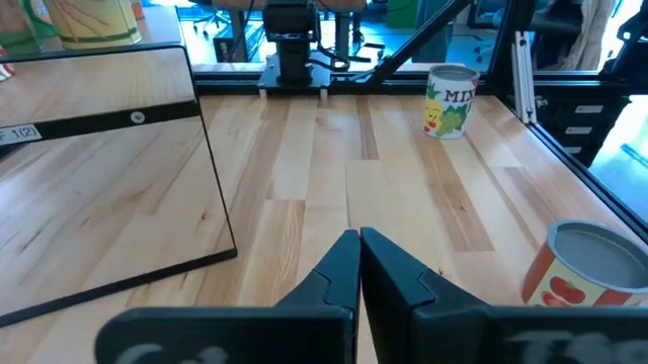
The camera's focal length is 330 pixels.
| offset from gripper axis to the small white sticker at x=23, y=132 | left: 18 centimeters, up: 2 centimeters |
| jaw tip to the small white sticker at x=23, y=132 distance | 20 centimeters |
